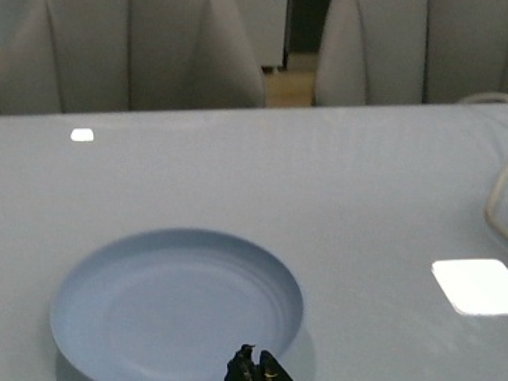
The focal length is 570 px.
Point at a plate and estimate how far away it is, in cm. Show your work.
Location: (151, 315)
Edges: (51, 314), (301, 314)
Apparent size = 301 - 51 = 250 px
True size ≈ 19.3 cm
Distance = focal length · true size / apparent size = 570 · 19.3 / 250 = 44.0 cm
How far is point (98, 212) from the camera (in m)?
0.61
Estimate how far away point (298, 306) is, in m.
0.44
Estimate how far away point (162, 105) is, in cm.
101.8
